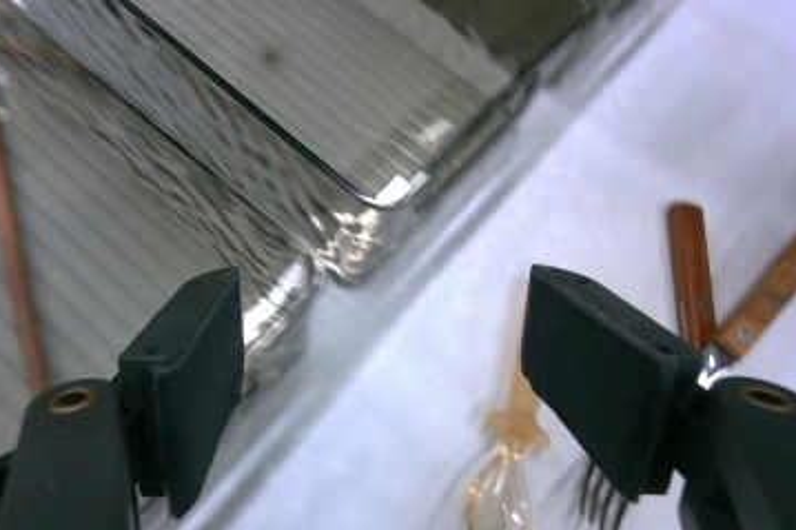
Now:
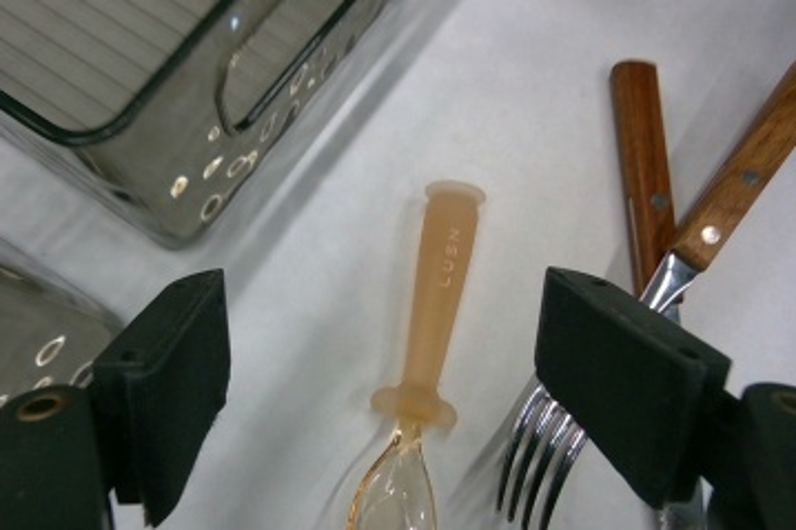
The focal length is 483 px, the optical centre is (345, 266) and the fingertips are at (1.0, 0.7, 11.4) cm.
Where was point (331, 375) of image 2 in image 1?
[454, 398]
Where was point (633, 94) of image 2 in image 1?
[685, 226]
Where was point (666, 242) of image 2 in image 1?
[708, 336]
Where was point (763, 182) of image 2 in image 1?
[782, 303]
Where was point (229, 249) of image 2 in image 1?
[384, 293]
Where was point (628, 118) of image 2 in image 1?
[681, 243]
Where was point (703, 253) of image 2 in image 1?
[737, 346]
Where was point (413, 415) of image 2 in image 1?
[517, 434]
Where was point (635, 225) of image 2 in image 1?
[684, 320]
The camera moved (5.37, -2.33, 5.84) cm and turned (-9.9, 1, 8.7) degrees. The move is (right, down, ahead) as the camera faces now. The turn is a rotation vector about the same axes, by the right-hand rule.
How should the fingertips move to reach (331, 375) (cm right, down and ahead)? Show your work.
In image 1: (454, 398)
Lens distortion: small
Without the rotation = (454, 398) rotated by (9.9, -1, -8.7) degrees = (454, 295)
Disparity in x = 454 - 331 = 123 px
Pixels from centre = 454 - 345 = 109 px
Depth = (focal length · move right - pixels from centre · move ahead) / disparity = (483 · 5.37 - 109 · 5.84) / 123 = (2593.71 - 636.56) / 123 = 1957.15 / 123 = 15.9 cm
Right of the camera = (x - centre x) · depth / focal length = (331 - 345) · 15.9 / 483 = -0.5 cm
Down from the camera = (y - centre y) · depth / focal length = (375 - 266) · 15.9 / 483 = 3.6 cm
Offset = (right, down, depth) - fingertips = (-0.5, 3.6, 15.9) - (1.0, 0.7, 11.4) = (-1.5, 2.9, 4.5) cm
Between the fingers? no
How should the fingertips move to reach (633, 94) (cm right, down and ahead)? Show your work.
In image 1: (685, 226)
Lens distortion: small
Without the rotation = (685, 226) rotated by (9.9, -1, -8.7) degrees = (669, 89)
Disparity in x = 669 - 633 = 36 px
Pixels from centre = 669 - 345 = 324 px
Depth = (focal length · move right - pixels from centre · move ahead) / disparity = (483 · 5.37 - 324 · 5.84) / 36 = (2593.71 - 1892.16) / 36 = 701.55 / 36 = 19.5 cm
Right of the camera ≈ 11.8 cm
Down from the camera ≈ -7.0 cm
Offset = (right, down, depth) - fingertips = (11.8, -7.0, 19.5) - (1.0, 0.7, 11.4) = (10.8, -7.7, 8.1) cm
Between the fingers? no
